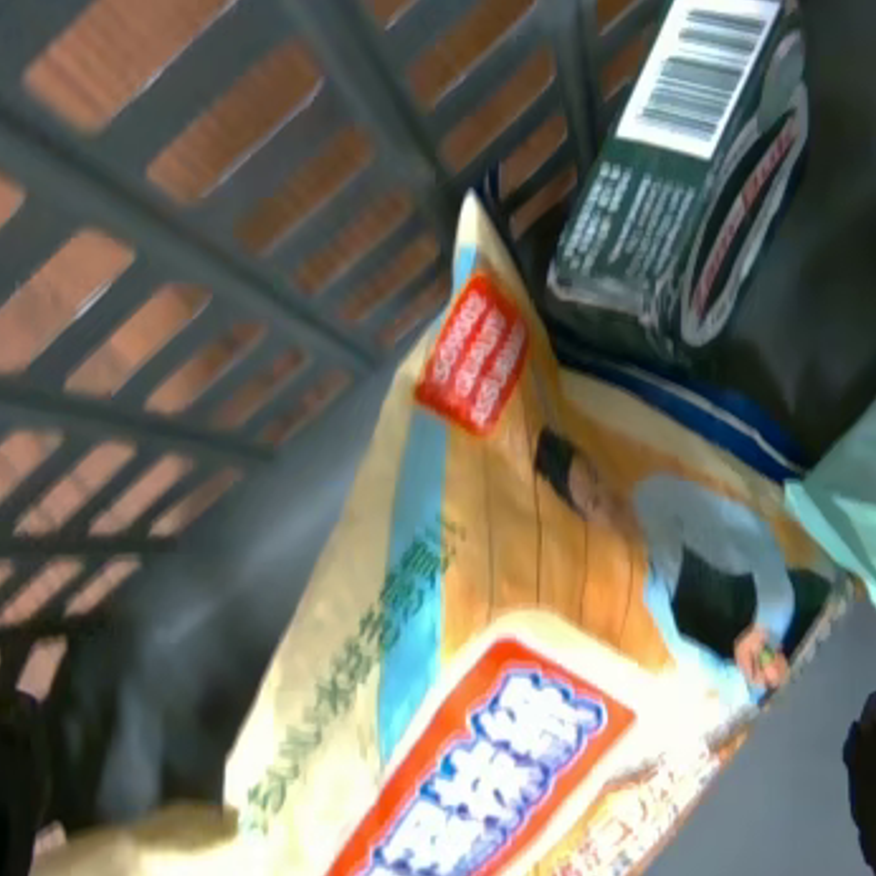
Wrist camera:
Q1. A card covers exactly one half of the image, left or right. Which half must it be if the barcode is hidden?
A1. right

Q2. Which side should I shove the barcode from, right or left, so it slides out of the frame across the more distant side edge?
A2. right

